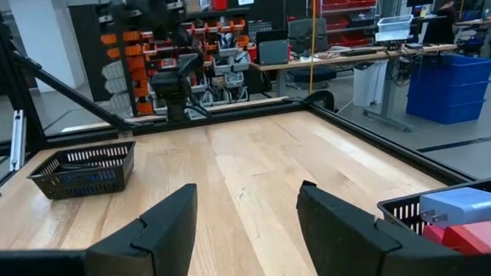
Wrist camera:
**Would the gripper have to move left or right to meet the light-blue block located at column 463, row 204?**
right

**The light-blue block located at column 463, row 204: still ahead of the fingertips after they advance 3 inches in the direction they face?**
yep

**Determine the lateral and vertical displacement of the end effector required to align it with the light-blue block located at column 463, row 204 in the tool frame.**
right 8.5 inches; down 3.3 inches

